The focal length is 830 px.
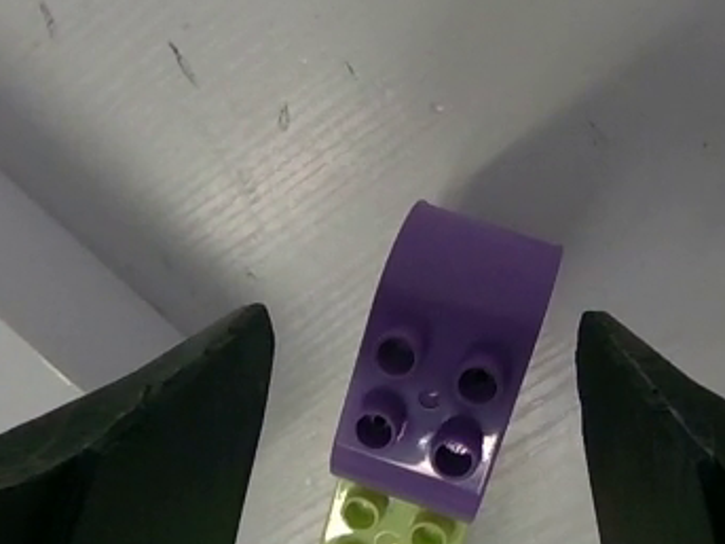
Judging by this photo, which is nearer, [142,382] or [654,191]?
[142,382]

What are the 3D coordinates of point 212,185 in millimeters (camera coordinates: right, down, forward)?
(-36, -22, 209)

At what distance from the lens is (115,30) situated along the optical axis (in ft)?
0.671

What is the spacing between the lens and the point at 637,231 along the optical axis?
0.184 metres

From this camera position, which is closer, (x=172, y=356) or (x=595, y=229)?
(x=172, y=356)

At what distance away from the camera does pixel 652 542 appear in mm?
90

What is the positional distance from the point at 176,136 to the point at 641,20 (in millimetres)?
113

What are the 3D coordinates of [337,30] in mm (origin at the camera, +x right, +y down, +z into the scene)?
(-6, -55, 190)

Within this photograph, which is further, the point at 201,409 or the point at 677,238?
the point at 677,238

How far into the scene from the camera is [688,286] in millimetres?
184

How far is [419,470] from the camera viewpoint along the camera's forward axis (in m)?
0.161

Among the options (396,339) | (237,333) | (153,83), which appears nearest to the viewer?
(237,333)

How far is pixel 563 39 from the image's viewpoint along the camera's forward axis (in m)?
0.177

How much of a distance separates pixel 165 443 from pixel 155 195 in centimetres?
12.3

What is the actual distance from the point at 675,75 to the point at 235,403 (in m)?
0.115

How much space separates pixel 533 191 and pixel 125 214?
0.339 feet

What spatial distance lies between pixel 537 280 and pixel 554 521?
0.084m

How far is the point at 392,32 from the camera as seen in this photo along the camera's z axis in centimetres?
18.6

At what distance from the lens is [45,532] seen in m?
0.073

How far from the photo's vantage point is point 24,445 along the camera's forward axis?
0.092 metres

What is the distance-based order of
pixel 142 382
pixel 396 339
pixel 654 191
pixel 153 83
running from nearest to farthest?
pixel 142 382, pixel 396 339, pixel 654 191, pixel 153 83

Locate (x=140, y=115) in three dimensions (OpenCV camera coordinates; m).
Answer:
(-0.054, -0.039, 0.209)

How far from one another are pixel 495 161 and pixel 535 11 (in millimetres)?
35
